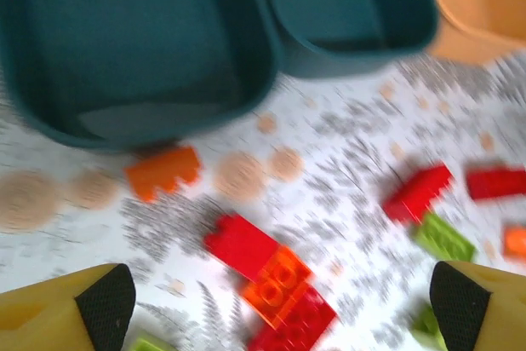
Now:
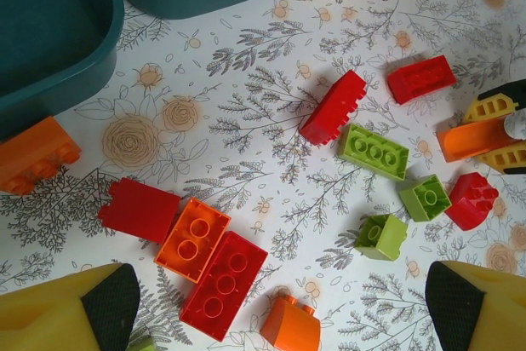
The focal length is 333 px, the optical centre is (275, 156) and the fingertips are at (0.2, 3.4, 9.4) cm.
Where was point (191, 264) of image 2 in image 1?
[270, 307]
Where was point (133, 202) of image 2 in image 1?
[238, 238]
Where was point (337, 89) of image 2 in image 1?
[425, 174]
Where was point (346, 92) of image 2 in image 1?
[432, 179]
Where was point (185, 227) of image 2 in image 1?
[271, 270]
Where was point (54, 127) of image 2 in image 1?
[187, 152]
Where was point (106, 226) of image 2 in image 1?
[209, 251]
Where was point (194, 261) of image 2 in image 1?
[272, 304]
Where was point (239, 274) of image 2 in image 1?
[309, 329]
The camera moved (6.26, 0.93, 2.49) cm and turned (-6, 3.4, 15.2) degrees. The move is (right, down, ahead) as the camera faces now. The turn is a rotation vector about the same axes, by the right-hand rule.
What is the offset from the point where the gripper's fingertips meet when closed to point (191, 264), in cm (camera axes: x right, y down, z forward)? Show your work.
In image 1: (270, 307)
Lens distortion: small
With the camera's turn undone = (270, 307) rotated by (6, -3.4, -15.2) degrees = (285, 266)
Parallax in x = 285 - 191 = 94 px
Pixels from centre = 285 - 275 = 10 px
Depth = (focal length * move right - pixels from centre * move ahead) / parallax = (333 * 6.26 - 10 * 2.49) / 94 = (2084.58 - 24.9) / 94 = 2059.68 / 94 = 21.9 cm
Right of the camera = (x - centre x) * depth / focal length = (191 - 275) * 21.9 / 333 = -5.5 cm
Down from the camera = (y - centre y) * depth / focal length = (264 - 156) * 21.9 / 333 = 7.1 cm
Offset = (right, down, depth) - fingertips = (-5.5, 7.1, 21.9) - (0.2, 3.4, 9.4) = (-5.7, 3.7, 12.5) cm
Between the fingers? no
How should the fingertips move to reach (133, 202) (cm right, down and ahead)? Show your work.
In image 1: (238, 238)
Lens distortion: small
With the camera's turn undone = (238, 238) rotated by (6, -3.4, -15.2) degrees = (237, 212)
Parallax in x = 237 - 133 = 104 px
Pixels from centre = 237 - 275 = -38 px
Depth = (focal length * move right - pixels from centre * move ahead) / parallax = (333 * 6.26 - (-38) * 2.49) / 104 = (2084.58 - (-94.62)) / 104 = 2179.2 / 104 = 21.0 cm
Right of the camera = (x - centre x) * depth / focal length = (133 - 275) * 21.0 / 333 = -9.0 cm
Down from the camera = (y - centre y) * depth / focal length = (202 - 156) * 21.0 / 333 = 2.9 cm
Offset = (right, down, depth) - fingertips = (-9.0, 2.9, 21.0) - (0.2, 3.4, 9.4) = (-9.2, -0.5, 11.6) cm
Between the fingers? no
